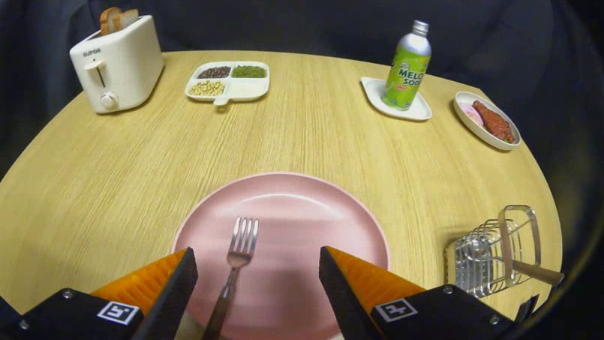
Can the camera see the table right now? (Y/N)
Y.
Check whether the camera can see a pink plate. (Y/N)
Y.
